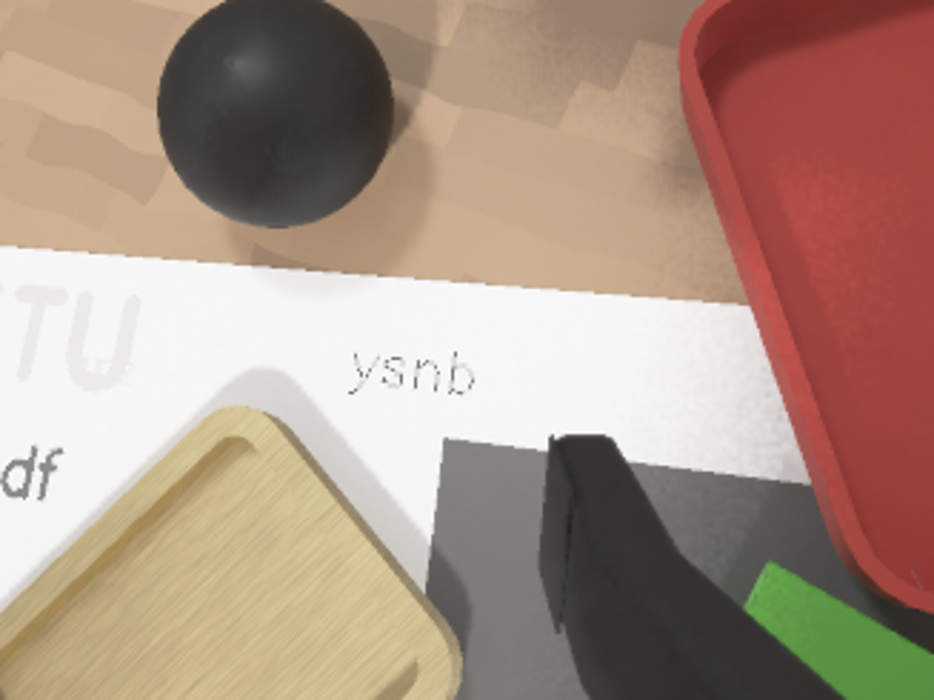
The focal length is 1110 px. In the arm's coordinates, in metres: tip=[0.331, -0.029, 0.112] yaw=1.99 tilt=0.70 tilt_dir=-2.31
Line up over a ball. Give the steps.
Ball: pixel (275, 110)
Spot straight below the gripper: (424, 521)
Error right in the image: about -0.020 m
Error up in the image: about 0.083 m
Image right, in the arm's axes = (cos(yaw), sin(yaw)) = (cos(1.99), sin(1.99)) = (-0.407, 0.913)
Image up, in the arm's axes = (-sin(yaw), cos(yaw)) = (-0.913, -0.407)
Move = error right * image right + error up * image up = -0.020 * (-0.407, 0.913) + 0.083 * (-0.913, -0.407) = (-0.068, -0.052) m
New position = tip + move = (0.331, -0.029) + (-0.068, -0.052) = (0.263, -0.081) m
Distance to move = sqrt((-0.068)^2 + (-0.052)^2) = 0.086 m
Lined up before the move (within 0.02 m)? 0.086 >= 0.02, so no
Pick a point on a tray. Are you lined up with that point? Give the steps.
Tray: pixel (218, 601)
Spot straight below the gripper: (424, 521)
Error right in the image: about -0.049 m
Error up in the image: about -0.019 m
Image right, in the arm's axes = (cos(yaw), sin(yaw)) = (cos(1.99), sin(1.99)) = (-0.407, 0.913)
Image up, in the arm's axes = (-sin(yaw), cos(yaw)) = (-0.913, -0.407)
Move = error right * image right + error up * image up = -0.049 * (-0.407, 0.913) + (-0.019) * (-0.913, -0.407) = (0.037, -0.037) m
New position = tip + move = (0.331, -0.029) + (0.037, -0.037) = (0.368, -0.066) m
Distance to move = sqrt(0.037^2 + (-0.037)^2) = 0.052 m
Lined up (within 0.02 m)? 0.052 >= 0.02, so no
